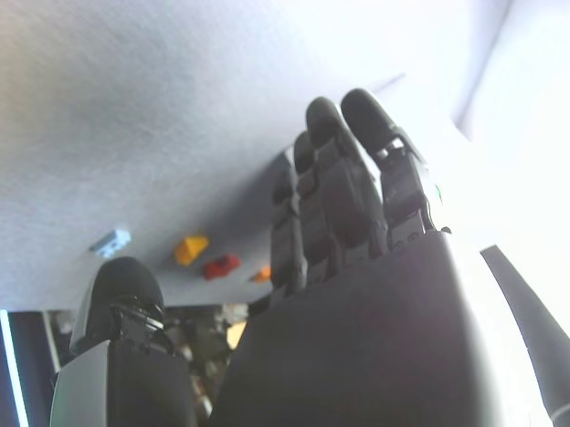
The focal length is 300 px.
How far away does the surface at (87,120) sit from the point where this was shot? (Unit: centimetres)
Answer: about 19.2 centimetres
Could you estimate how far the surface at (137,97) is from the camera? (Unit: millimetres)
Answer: about 193 millimetres
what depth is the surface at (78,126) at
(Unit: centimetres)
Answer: about 19.2 centimetres
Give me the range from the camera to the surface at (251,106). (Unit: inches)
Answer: about 9.5 inches
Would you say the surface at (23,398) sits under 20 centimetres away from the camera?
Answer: no
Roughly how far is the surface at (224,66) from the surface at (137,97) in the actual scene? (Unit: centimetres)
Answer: about 5.7 centimetres
